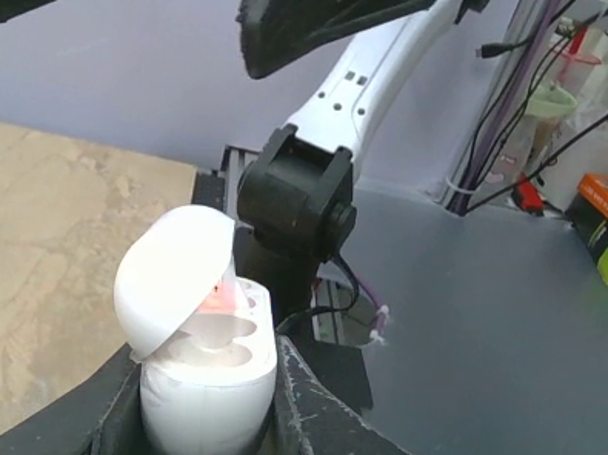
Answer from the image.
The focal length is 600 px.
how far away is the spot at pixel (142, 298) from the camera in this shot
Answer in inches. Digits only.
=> 3.8
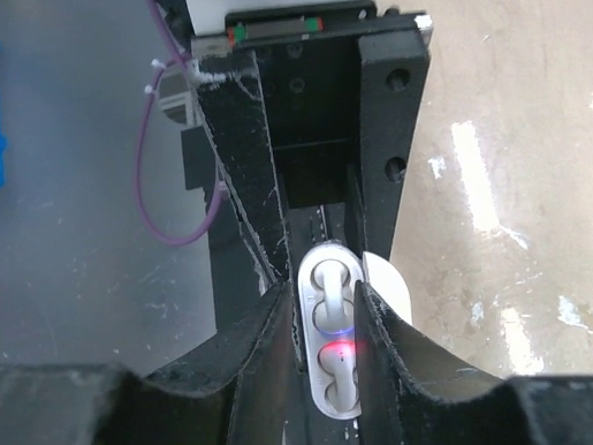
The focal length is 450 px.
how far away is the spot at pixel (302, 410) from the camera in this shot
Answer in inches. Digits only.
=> 14.5
